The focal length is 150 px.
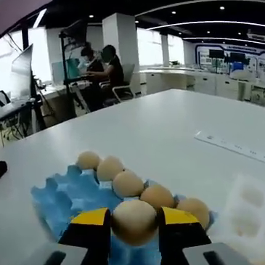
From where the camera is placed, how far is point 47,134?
0.490m

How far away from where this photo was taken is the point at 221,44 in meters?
5.368

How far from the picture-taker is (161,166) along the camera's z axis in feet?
0.969

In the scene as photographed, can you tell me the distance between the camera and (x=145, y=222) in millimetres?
96

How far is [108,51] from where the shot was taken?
83.90 inches

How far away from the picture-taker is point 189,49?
6.131 m

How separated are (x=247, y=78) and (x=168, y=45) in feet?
15.870

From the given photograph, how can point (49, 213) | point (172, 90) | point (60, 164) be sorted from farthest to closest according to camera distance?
point (172, 90)
point (60, 164)
point (49, 213)

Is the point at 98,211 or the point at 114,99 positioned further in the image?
the point at 114,99

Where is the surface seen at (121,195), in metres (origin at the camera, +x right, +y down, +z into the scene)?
(-0.014, 0.081, 0.185)

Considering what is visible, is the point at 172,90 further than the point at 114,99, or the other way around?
the point at 114,99

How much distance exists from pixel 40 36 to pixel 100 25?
6.834 ft

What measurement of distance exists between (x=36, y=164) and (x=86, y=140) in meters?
0.159

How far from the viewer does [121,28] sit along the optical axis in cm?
368.0

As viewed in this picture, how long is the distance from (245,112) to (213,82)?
80.00 inches

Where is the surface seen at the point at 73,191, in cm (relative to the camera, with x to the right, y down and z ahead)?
(-8.8, 8.7, 20.5)

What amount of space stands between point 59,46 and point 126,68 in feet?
10.009

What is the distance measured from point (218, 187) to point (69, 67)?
1.823m

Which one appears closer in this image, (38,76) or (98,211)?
(98,211)

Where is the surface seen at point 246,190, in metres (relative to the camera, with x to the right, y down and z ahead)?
(0.166, 0.083, 0.165)

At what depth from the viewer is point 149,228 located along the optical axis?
95 mm

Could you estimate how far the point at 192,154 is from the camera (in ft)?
1.057

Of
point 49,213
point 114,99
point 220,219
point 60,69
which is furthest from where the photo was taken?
point 60,69
